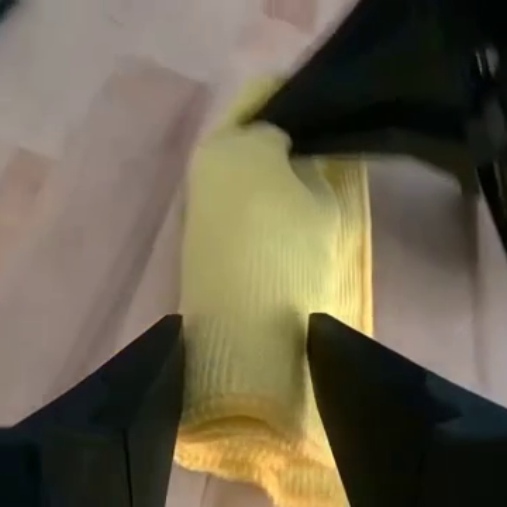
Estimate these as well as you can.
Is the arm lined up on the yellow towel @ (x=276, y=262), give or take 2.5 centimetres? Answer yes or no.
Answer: Yes.
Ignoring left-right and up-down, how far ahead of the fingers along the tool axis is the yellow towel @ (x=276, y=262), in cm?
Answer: 1.9
